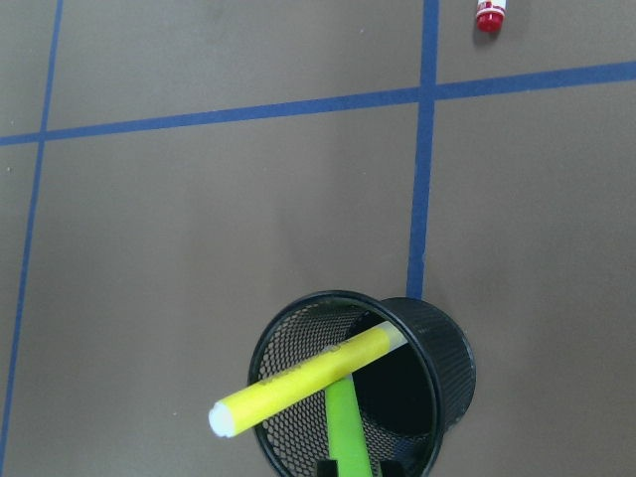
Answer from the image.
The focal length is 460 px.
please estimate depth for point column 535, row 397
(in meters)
0.243 m.
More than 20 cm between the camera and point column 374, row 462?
Yes.
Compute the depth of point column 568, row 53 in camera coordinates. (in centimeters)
25.2 cm.
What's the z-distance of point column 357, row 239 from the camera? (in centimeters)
29.9 cm.
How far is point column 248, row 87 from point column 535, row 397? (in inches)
11.2 in.
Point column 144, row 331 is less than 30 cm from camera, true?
No.
